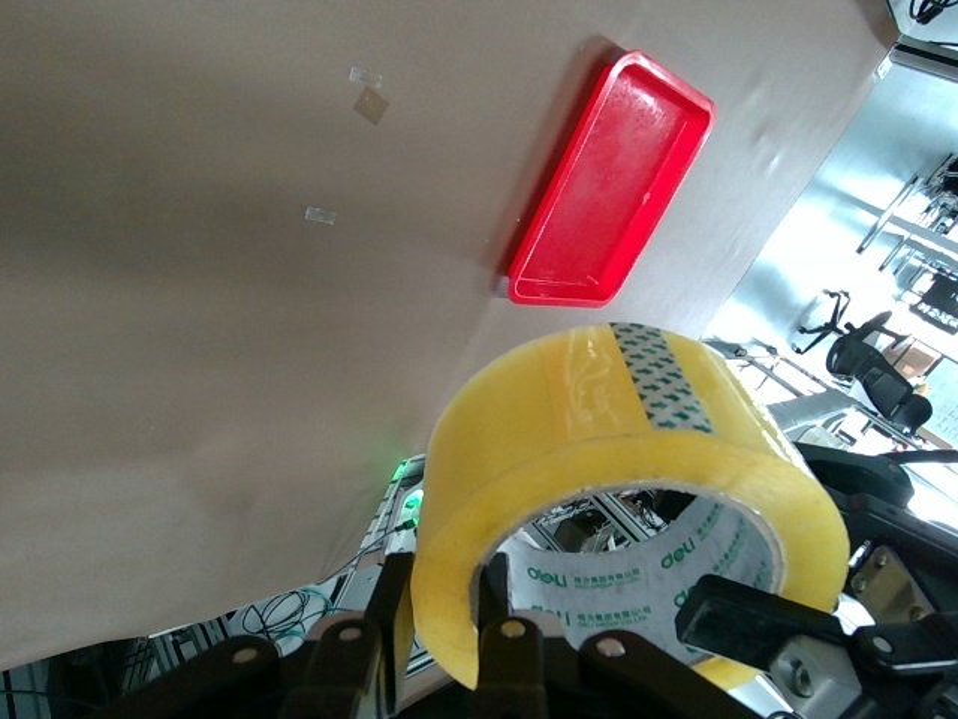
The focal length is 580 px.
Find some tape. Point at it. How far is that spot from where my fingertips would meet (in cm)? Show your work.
Where the fingertips would meet: at (447, 585), depth ~ 16.4 cm
Tape: at (603, 408), depth ~ 12.6 cm
Ahead = object depth - fingertip depth = 12.6 - 16.4 = -3.8 cm
Right of the fingertips ~ 3.6 cm
Down from the fingertips ~ -5.3 cm
Distance = sqrt(ahead**2 + right**2 + down**2) = sqrt((-3.8)**2 + 3.6**2 + (-5.3)**2) = 7.4 cm
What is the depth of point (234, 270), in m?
0.54
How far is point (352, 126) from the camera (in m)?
0.53
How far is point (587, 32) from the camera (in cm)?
63.6
